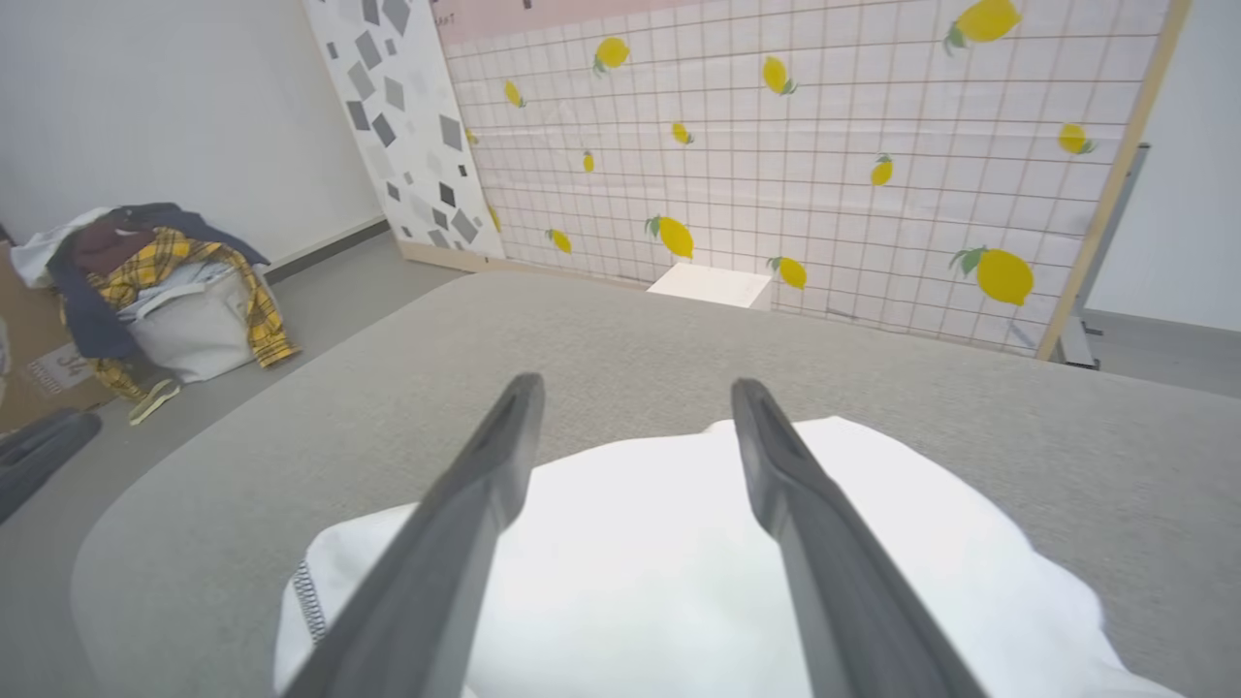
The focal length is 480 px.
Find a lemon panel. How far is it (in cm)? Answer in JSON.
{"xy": [825, 146], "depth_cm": 78.8}
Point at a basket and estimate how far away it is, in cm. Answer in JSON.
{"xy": [190, 340], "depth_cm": 119.2}
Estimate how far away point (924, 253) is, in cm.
79.4
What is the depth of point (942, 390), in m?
0.34
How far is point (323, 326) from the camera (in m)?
1.42
